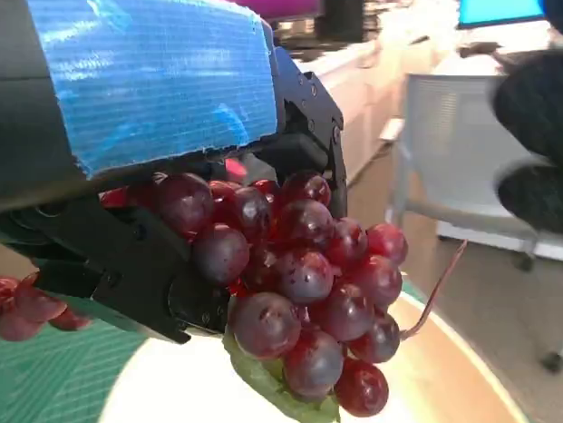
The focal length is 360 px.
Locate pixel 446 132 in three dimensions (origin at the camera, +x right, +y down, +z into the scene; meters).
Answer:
(0.397, -0.191, 0.852)

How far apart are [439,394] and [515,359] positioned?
1186 mm

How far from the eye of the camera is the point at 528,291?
1.402 meters

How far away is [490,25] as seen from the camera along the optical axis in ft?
3.058

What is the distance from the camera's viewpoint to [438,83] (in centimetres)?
80.3

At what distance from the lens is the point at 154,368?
244 mm

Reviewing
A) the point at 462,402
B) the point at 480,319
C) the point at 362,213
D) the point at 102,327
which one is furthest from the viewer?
the point at 362,213

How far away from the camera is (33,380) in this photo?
1.014ft

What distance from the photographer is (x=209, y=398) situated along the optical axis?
0.263 metres

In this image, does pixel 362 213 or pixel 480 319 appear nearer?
pixel 480 319

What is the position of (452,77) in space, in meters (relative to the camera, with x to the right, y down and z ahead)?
(0.379, -0.296, 0.781)

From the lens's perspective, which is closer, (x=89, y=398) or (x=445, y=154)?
(x=89, y=398)

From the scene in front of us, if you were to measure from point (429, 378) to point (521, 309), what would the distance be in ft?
4.487

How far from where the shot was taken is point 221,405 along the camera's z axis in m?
0.262

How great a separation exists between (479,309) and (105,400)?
4.609 ft

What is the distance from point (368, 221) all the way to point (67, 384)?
5.106ft

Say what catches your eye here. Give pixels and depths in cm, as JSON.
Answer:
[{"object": "plate", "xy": [445, 383], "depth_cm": 23.9}]

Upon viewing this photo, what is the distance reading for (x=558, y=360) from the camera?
3.739ft
